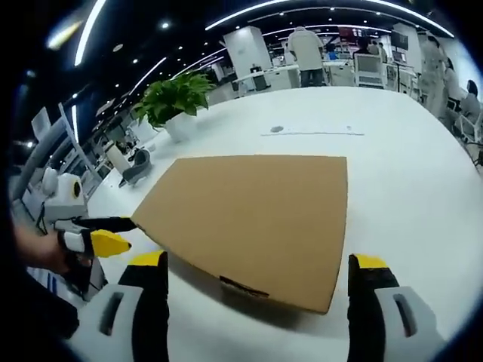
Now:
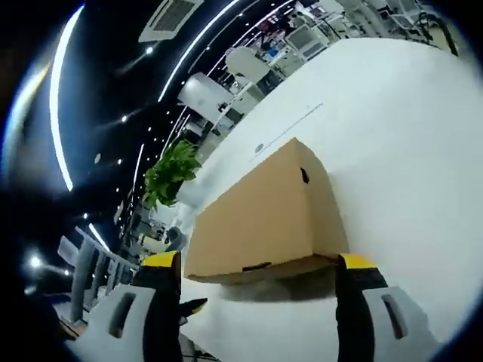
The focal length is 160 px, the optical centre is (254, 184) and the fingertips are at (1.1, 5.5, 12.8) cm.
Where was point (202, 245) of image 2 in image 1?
[165, 197]
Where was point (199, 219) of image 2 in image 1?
[179, 163]
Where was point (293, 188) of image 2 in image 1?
[327, 217]
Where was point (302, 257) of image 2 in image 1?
[308, 308]
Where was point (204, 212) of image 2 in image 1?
[187, 159]
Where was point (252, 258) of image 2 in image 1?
[240, 274]
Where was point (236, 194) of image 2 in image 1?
[238, 166]
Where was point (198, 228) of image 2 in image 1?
[171, 174]
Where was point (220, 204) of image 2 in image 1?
[212, 163]
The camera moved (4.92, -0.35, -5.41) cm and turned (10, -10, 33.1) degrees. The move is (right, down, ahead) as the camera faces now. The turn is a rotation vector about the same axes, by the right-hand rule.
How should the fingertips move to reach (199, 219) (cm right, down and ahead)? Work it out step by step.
In image 1: (179, 163)
Lens distortion: too large to triangulate
Depth ~ 34.0 cm
Right of the camera ~ -12.4 cm
Down from the camera ~ 7.9 cm
Offset = (right, down, depth) - fingertips = (-12.4, 7.9, 34.0) - (1.1, 5.5, 12.8) = (-13.5, 2.4, 21.2) cm
Would closing now pinch that exact spot? no
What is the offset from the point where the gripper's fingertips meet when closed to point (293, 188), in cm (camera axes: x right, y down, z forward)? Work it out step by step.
In image 1: (327, 217)
Lens distortion: too large to triangulate
Depth ~ 14.9 cm
Right of the camera = (x - centre x) * depth / focal length = (293 - 254) * 14.9 / 160 = 3.6 cm
Down from the camera = (y - centre y) * depth / focal length = (188 - 184) * 14.9 / 160 = 0.4 cm
Offset = (right, down, depth) - fingertips = (3.6, 0.4, 14.9) - (1.1, 5.5, 12.8) = (2.5, -5.1, 2.1) cm
Would closing now pinch that exact spot? no
